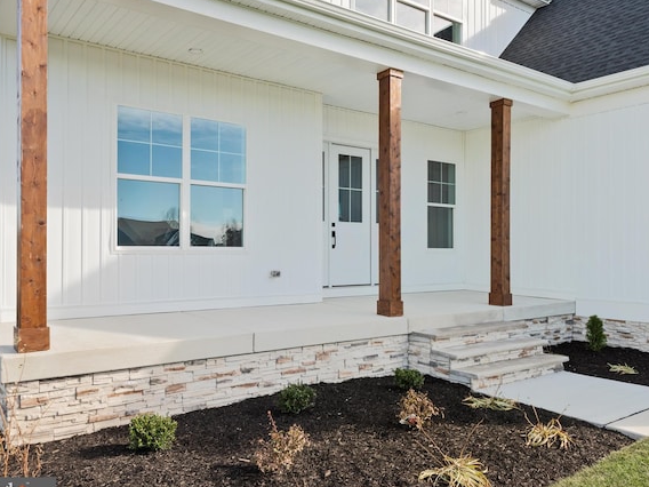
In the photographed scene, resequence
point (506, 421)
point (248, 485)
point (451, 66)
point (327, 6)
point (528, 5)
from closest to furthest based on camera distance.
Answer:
1. point (248, 485)
2. point (506, 421)
3. point (327, 6)
4. point (451, 66)
5. point (528, 5)

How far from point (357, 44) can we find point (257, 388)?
134 inches

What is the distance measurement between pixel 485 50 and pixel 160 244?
6.04 metres

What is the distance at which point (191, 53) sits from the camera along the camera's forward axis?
18.4 feet

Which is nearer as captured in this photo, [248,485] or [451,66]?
[248,485]

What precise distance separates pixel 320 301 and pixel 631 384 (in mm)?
3532

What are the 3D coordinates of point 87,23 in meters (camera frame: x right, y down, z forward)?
(-2.17, -2.02, 4.91)

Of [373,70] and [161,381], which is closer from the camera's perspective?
[161,381]

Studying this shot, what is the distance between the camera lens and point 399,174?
557cm

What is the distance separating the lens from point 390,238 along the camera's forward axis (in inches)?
219

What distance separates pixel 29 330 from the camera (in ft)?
11.9

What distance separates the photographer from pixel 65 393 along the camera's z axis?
12.2ft

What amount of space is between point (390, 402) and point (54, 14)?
4.44m

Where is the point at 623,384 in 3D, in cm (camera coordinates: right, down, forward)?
(293, 138, 523)

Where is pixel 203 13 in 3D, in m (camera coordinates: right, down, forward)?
(-0.99, -1.89, 4.37)

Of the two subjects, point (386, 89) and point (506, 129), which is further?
point (506, 129)

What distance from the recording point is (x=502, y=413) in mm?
4259

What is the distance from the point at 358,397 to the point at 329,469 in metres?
1.40

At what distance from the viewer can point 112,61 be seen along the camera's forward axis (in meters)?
5.49

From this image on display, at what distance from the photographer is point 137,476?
10.4ft

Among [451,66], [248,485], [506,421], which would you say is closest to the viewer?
[248,485]

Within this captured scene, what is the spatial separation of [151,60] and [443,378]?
176 inches

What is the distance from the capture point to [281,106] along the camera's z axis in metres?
6.66
